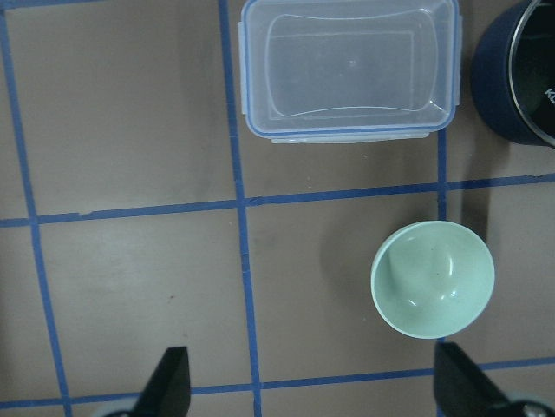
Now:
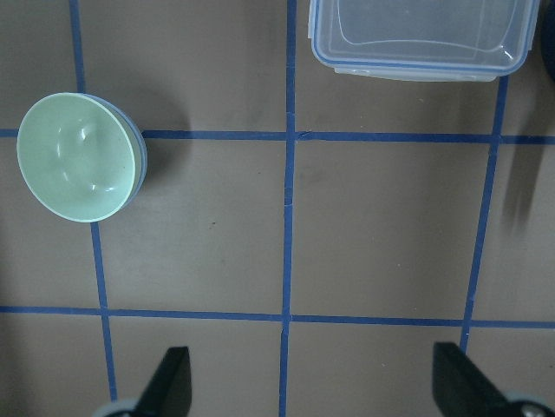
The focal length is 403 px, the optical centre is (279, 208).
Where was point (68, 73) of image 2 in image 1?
[11, 163]
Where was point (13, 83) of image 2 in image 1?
out of view
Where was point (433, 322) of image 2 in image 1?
[407, 374]
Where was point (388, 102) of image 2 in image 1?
[332, 162]
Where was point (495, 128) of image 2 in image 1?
[440, 176]
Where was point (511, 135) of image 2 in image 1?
[456, 182]
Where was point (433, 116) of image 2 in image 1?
[378, 171]
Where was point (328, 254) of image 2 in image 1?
[292, 316]
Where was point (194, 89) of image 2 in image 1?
[139, 166]
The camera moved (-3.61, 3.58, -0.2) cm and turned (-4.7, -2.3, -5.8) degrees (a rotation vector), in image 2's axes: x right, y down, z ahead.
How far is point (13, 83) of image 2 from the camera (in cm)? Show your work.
Match in image 1: out of view, so can't triangulate
Estimated depth ≈ 47.4 cm
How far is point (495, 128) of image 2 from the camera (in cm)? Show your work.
Match in image 1: (440, 176)
Lens distortion: small
Corrected for the turn = (440, 176) rotated by (4.7, 2.3, 5.8) degrees = (465, 159)
Parallax in y = 159 − 128 = 31 px
Pixels from centre = 159 − 208 = -49 px
Depth = (focal length × move down − pixels from centre × move ahead) ÷ parallax = (403 × 3.58 − (-49) × (-0.2)) ÷ 31 = (1442.74 − 9.8) ÷ 31 = 1432.94 ÷ 31 = 46.2 cm
